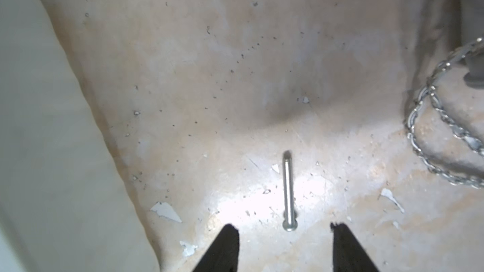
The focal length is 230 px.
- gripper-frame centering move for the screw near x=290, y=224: Right 0.4 inches, down 1.5 inches
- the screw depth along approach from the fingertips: 1.5 inches
